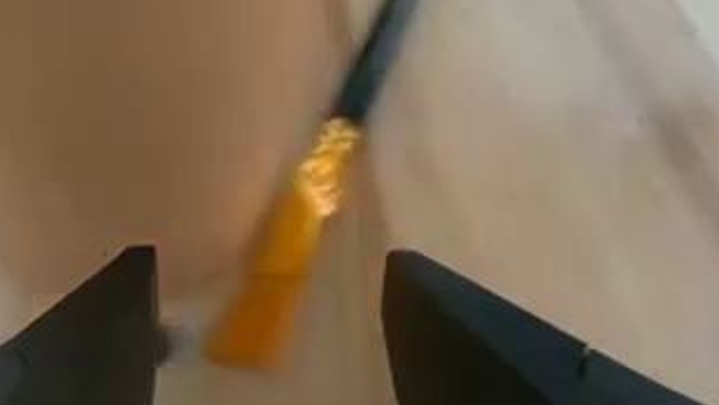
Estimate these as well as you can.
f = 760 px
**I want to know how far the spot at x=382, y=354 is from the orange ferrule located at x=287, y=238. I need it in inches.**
Approximately 1.1 in

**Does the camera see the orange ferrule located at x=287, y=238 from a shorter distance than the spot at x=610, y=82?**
Yes

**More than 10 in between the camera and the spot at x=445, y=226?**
No

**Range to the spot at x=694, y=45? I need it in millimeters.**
Approximately 211 mm

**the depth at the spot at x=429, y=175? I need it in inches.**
Approximately 6.5 in

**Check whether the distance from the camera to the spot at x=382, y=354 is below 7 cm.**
No

